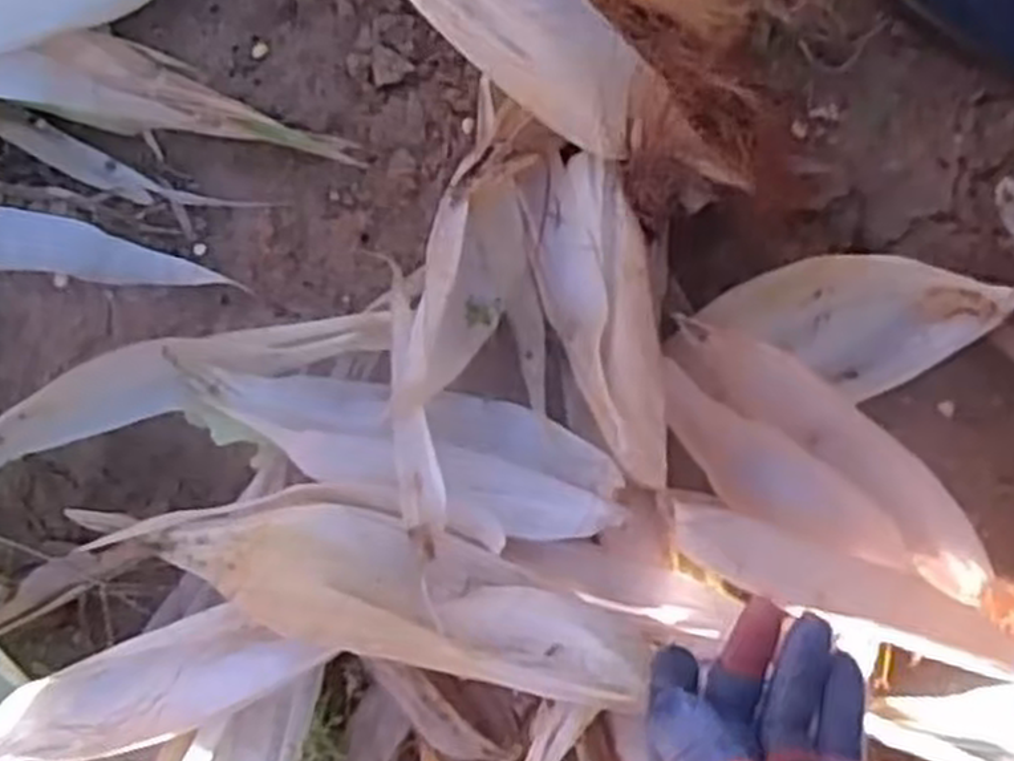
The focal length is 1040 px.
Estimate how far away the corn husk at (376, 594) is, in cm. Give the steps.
Edge pixels: (162, 534), (651, 657)
Physical size ≈ 23.1 cm
Apparent size = √((651 - 162)² + (657 - 534)²) = 504 px
Distance = focal length · physical size / apparent size = 1040 · 23.1 / 504 = 47.7 cm
